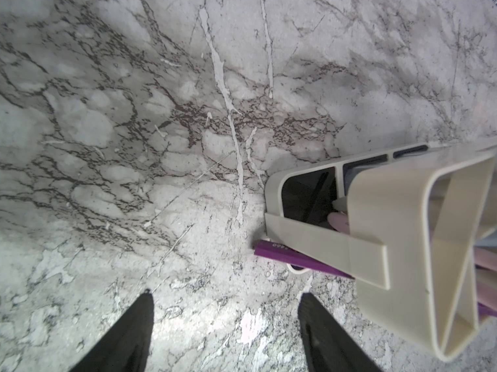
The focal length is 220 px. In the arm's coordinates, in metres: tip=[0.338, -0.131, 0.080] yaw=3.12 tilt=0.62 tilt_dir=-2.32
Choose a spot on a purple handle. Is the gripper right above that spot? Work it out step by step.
Purple handle: at (293, 255)
Going straight down, the gripper lands at: (181, 252)
Error right in the picture ≈ 0.074 m
Error up in the picture ≈ -0.002 m
Picture right, in the arm's axes = (cos(yaw), sin(yaw)) = (cos(3.12), sin(3.12)) = (-1.000, 0.022)
Picture up, in the arm's axes = (-sin(yaw), cos(yaw)) = (-0.022, -1.000)
Move = error right * picture right + error up * picture up = 0.074 * (-1.000, 0.022) + (-0.002) * (-0.022, -1.000) = (-0.074, 0.004) m
Target = tip + move = (0.338, -0.131) + (-0.074, 0.004) = (0.264, -0.127) m
Length of the move = sqrt((-0.074)^2 + 0.004^2) = 0.074 m
Lined up (within 0.02 m)? 0.074 >= 0.02, so no
